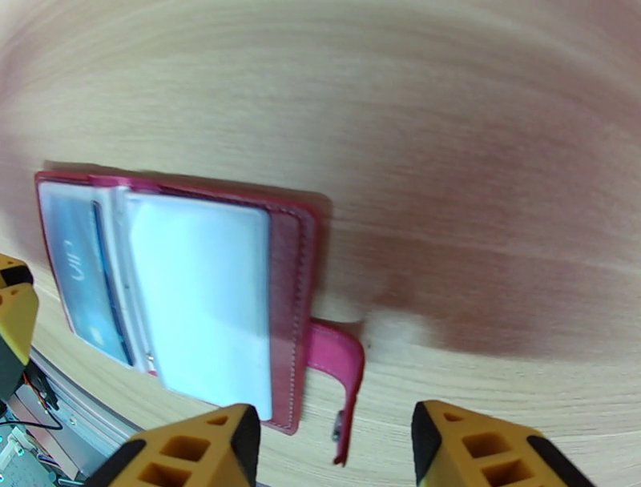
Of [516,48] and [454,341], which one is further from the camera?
[454,341]

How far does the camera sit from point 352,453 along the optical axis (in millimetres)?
142

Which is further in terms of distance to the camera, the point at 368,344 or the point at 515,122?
the point at 368,344

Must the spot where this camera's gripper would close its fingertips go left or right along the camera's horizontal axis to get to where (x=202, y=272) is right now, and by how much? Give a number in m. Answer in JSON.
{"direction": "left", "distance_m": 0.046}

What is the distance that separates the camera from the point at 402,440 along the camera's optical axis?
0.13m

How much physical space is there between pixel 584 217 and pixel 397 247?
0.198 feet

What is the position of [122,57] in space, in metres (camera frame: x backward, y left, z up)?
(-0.091, 0.080, 0.074)

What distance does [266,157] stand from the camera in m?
0.10

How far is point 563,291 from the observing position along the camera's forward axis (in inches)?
3.49

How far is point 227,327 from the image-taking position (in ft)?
0.38

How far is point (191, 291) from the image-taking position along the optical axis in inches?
4.44

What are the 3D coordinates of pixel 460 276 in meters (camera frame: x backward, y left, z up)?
(-0.096, -0.038, -0.008)

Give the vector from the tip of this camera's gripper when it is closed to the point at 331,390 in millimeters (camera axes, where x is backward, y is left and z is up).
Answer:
(-37, 2, -6)

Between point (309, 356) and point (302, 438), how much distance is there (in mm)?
59

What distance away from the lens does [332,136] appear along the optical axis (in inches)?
3.50

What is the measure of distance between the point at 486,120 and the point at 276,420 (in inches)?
5.57

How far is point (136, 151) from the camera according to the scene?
0.10 meters

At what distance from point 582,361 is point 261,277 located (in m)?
0.12

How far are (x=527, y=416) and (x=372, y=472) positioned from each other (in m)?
0.08

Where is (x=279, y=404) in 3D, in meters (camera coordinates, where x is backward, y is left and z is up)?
(-0.131, 0.022, -0.065)

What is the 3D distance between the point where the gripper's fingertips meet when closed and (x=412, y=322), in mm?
39

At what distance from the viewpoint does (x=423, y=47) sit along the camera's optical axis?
0.07 metres

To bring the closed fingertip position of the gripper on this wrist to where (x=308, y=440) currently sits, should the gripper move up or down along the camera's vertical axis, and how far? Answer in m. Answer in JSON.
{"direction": "down", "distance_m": 0.044}

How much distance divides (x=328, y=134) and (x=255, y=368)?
88 mm

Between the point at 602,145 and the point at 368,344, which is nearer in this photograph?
the point at 602,145
